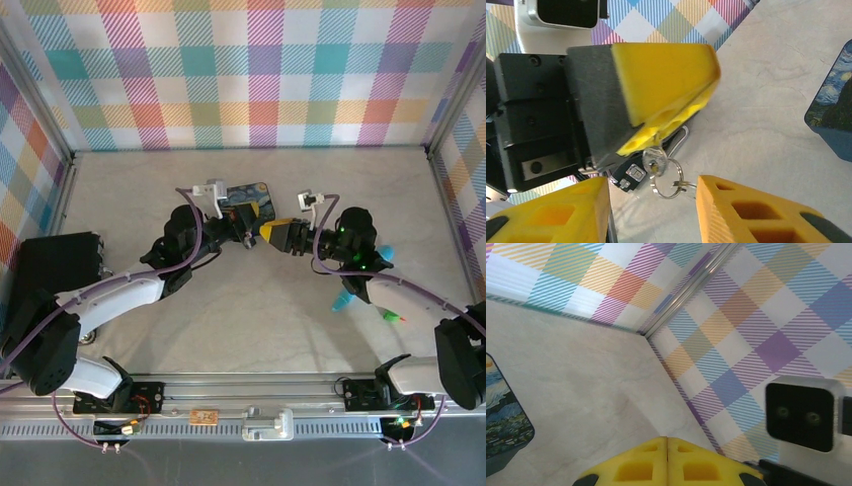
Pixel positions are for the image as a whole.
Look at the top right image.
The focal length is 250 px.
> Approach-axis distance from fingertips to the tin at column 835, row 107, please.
0.153 m
